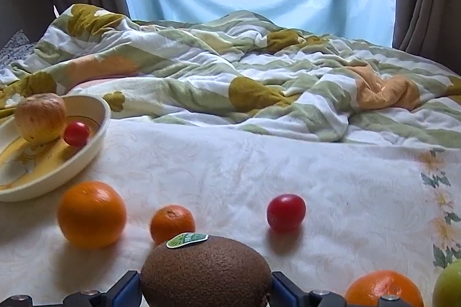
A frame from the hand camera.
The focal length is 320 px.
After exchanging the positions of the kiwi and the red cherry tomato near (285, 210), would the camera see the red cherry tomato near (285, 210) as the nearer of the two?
Yes

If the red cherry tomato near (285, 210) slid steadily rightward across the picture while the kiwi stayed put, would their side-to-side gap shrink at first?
No

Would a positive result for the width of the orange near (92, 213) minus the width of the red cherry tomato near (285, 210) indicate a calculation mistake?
No

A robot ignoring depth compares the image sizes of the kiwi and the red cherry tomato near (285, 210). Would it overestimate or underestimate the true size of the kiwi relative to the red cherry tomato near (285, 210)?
Overestimate

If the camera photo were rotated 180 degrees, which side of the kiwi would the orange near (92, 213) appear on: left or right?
Right

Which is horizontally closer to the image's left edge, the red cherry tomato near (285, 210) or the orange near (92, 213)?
The orange

